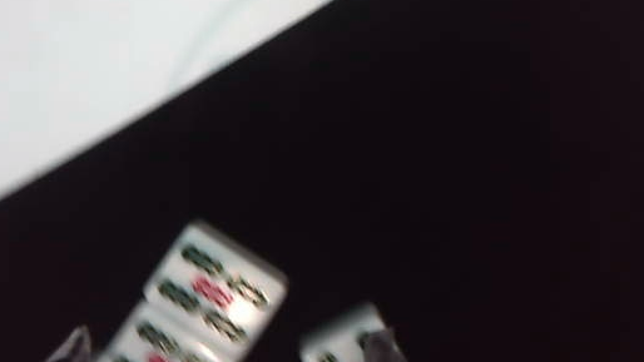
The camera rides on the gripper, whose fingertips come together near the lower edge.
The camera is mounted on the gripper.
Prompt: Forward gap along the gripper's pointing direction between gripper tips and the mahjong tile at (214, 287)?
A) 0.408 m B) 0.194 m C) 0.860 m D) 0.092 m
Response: D) 0.092 m

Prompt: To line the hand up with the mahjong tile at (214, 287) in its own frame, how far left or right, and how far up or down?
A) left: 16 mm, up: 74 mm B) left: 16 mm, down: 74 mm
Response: B) left: 16 mm, down: 74 mm

